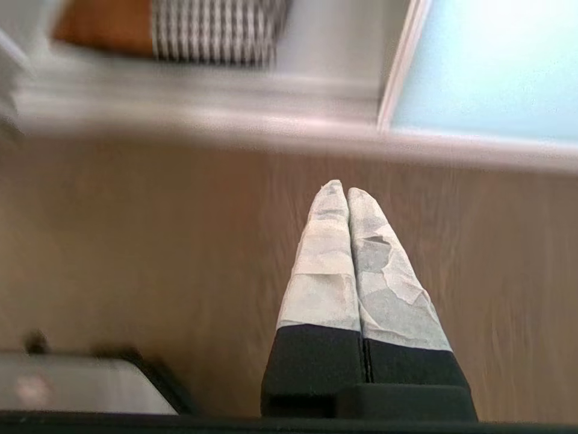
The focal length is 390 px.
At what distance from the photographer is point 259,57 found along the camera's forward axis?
26.23 inches

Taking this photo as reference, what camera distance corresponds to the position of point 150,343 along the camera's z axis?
734 mm

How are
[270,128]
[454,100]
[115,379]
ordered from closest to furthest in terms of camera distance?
[115,379]
[454,100]
[270,128]

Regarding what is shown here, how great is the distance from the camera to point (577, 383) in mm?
691

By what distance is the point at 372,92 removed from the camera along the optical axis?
767 millimetres

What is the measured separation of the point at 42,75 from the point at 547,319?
1.12 meters

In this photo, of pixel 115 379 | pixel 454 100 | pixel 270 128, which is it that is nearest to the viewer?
pixel 115 379

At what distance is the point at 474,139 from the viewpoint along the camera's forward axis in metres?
0.73

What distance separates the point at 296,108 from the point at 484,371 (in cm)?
61.5

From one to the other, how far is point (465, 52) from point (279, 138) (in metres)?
0.40

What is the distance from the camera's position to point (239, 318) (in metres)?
0.74

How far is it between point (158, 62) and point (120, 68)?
0.405ft

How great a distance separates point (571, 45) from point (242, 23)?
1.612 ft

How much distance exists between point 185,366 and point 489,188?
27.42 inches

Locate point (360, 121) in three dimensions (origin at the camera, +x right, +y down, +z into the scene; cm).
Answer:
(14.2, -18.7, 75.5)

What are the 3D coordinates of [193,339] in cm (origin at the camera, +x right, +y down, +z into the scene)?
(-17.7, 22.8, 73.2)

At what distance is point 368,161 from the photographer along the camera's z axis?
811 millimetres

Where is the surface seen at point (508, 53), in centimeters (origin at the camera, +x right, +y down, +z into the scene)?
(29.2, -21.6, 49.8)

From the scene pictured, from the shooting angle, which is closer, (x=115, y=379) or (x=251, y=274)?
(x=115, y=379)

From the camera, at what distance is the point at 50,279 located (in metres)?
0.78

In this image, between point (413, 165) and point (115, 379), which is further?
point (413, 165)

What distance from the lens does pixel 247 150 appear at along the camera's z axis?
0.83m
